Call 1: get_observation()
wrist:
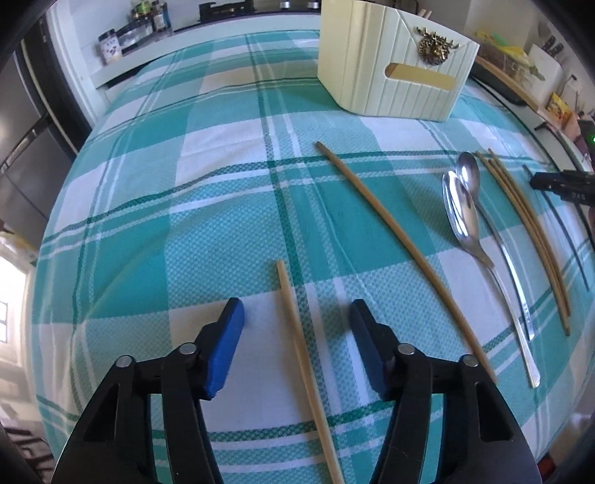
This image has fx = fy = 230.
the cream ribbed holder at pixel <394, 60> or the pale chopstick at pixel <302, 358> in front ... The pale chopstick.
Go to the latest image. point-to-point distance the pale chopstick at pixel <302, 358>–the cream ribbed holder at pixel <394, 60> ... 24.7 cm.
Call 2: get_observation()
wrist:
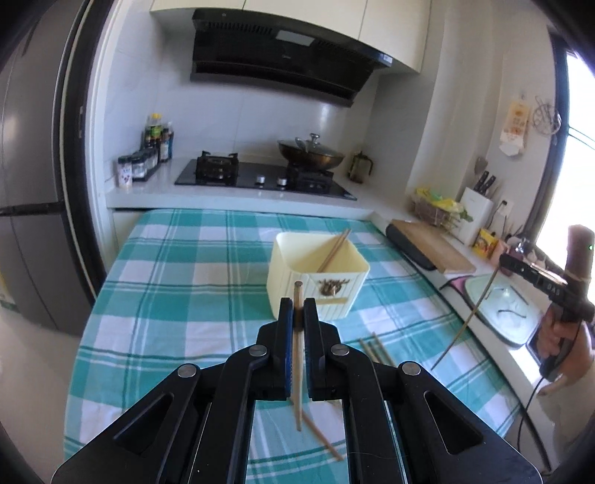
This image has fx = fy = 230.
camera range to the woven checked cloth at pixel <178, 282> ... 43.6 cm.
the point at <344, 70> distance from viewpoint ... 89.6 cm.
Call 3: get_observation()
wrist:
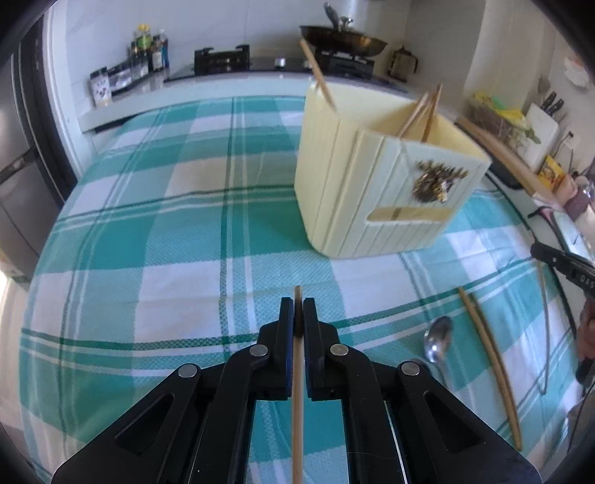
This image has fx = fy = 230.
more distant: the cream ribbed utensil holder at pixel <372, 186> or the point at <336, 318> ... The point at <336, 318>.
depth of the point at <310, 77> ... 48.0 cm.
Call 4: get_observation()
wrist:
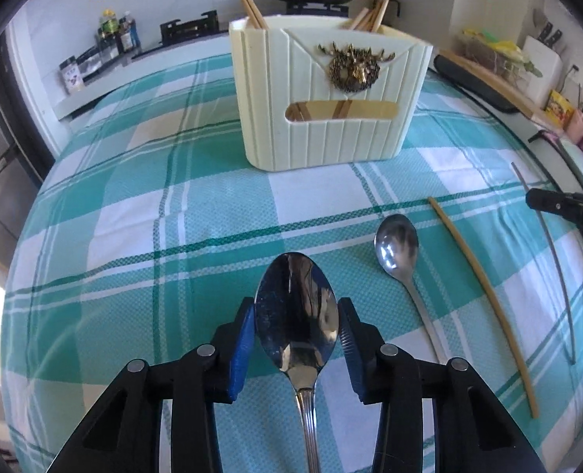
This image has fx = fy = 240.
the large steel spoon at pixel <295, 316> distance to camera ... 10.3 cm.
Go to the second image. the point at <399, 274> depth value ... 64.3 cm.
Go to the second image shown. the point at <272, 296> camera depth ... 43.3 cm.
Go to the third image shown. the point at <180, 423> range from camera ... 3.8 cm.
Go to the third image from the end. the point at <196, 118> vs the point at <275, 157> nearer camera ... The point at <196, 118>.
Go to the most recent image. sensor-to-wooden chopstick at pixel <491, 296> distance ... 13.9 cm.
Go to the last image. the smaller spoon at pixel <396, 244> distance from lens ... 14.9 cm.
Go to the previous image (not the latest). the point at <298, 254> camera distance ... 21.2 cm.
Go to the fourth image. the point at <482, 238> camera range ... 17.2 cm.
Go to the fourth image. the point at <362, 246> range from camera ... 16.9 cm.
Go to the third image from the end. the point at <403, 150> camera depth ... 100.2 cm.
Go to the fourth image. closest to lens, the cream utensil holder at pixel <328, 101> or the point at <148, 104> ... The cream utensil holder at pixel <328, 101>.
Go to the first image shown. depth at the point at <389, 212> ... 15.2 cm.
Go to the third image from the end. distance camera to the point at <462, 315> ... 48.4 cm.
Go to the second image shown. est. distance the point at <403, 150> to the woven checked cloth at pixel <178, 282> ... 112.6 cm.
